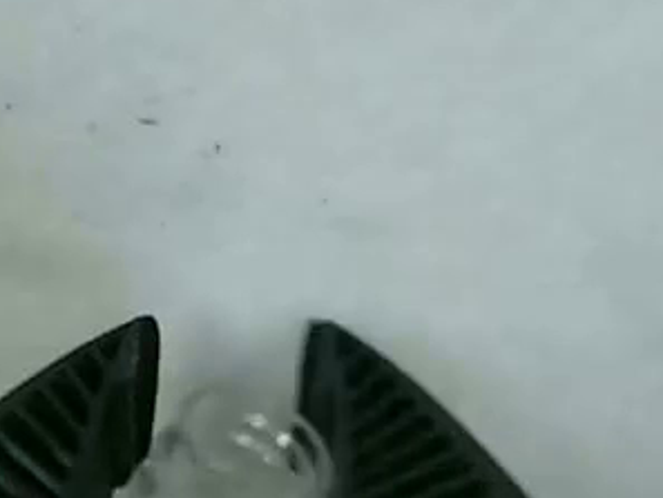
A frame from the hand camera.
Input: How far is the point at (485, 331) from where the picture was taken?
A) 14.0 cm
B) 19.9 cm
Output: A
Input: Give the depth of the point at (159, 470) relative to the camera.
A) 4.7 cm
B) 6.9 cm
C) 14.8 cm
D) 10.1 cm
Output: C
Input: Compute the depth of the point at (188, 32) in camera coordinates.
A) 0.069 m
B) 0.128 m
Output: B
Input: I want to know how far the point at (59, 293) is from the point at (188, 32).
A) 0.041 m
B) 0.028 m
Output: A
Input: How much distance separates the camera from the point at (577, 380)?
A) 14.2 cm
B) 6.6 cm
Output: A
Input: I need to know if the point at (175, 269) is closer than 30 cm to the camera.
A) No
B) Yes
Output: B
